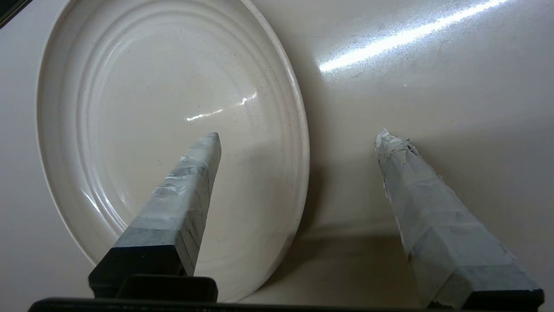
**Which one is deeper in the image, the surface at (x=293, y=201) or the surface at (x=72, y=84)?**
surface at (x=72, y=84)

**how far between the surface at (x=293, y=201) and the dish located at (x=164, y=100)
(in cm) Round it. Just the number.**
11

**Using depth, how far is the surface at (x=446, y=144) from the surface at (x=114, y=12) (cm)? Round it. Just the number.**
20

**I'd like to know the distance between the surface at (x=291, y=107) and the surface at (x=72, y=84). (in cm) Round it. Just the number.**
16

